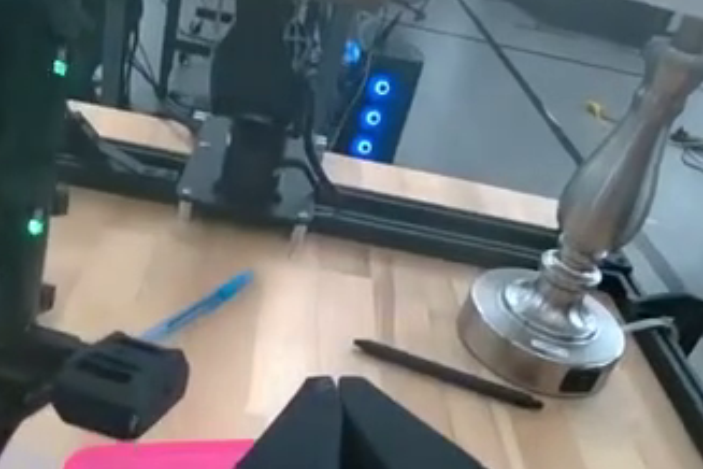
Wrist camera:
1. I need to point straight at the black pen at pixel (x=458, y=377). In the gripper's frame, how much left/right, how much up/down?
130 mm to the right, then 176 mm down
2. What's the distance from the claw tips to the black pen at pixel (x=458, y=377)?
About 432 mm
